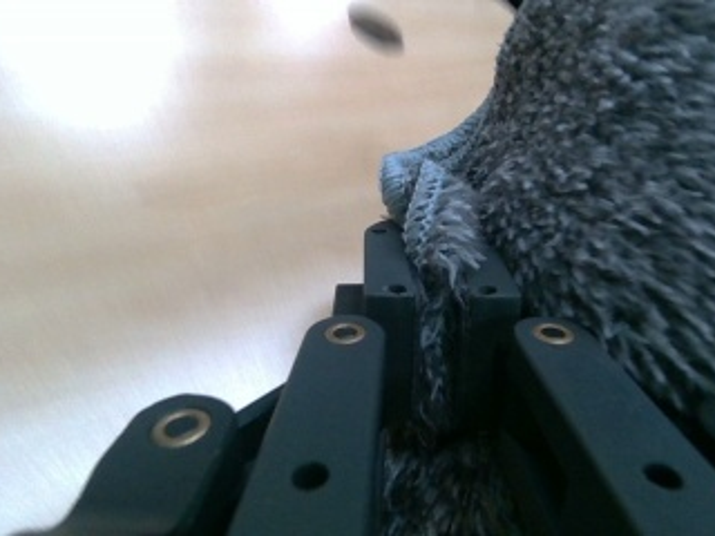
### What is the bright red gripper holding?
The gripper is black rather than red, and it is holding a fuzzy grey fabric item by its edge.

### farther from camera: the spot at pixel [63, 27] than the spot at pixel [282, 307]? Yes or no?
Yes

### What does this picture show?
A black robotic gripper pinches the edge of a fuzzy grey fabric item above a pale wood-toned surface, with a small dark blurry spot in the background.

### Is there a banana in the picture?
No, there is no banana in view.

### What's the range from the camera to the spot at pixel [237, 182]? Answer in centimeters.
24.5 cm

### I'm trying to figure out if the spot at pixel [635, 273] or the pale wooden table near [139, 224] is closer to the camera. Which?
The spot at pixel [635, 273]

